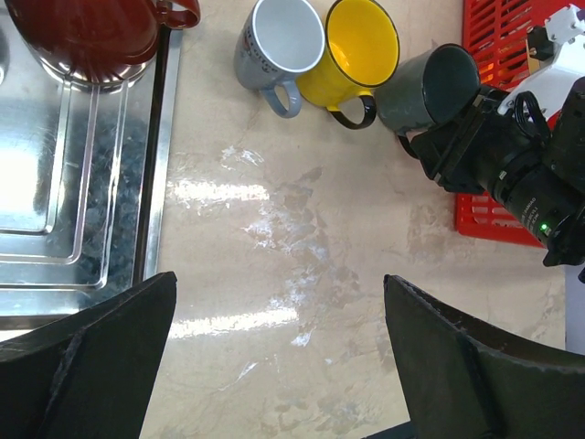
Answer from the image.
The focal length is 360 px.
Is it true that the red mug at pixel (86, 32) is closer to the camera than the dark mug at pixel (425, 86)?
yes
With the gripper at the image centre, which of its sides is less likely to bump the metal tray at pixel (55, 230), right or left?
right
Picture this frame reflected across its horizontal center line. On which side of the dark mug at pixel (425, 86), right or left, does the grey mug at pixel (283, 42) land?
left
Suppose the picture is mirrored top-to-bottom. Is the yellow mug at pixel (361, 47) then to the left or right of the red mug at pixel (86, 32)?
right
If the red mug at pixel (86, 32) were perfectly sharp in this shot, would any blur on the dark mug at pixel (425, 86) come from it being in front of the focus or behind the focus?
behind the focus
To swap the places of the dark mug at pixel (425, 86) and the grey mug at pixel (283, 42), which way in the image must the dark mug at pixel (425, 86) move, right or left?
left
